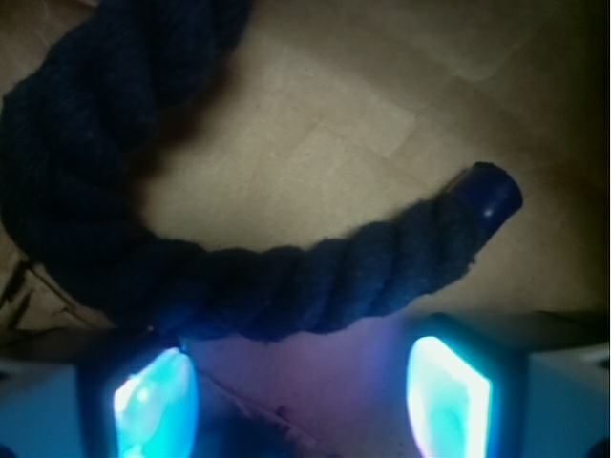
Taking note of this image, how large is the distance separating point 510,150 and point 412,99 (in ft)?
0.082

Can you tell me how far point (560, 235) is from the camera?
71mm

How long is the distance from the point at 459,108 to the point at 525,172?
0.85 inches

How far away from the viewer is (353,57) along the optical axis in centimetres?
6.4

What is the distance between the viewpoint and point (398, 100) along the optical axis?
66mm

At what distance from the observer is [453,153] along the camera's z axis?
0.222 feet

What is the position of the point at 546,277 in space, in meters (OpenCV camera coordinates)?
(0.062, 0.011, 0.072)

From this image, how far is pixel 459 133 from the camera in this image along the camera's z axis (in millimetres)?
67

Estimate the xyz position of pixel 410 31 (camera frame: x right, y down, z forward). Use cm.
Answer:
(2.5, -4.2, 6.2)

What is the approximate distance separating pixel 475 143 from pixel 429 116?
0.012m

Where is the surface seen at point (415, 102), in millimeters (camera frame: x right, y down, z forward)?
(27, -28, 66)

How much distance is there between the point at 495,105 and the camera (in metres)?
0.065

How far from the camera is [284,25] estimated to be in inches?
2.48

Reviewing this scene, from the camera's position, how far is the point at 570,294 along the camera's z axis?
0.072m

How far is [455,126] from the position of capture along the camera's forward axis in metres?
0.066
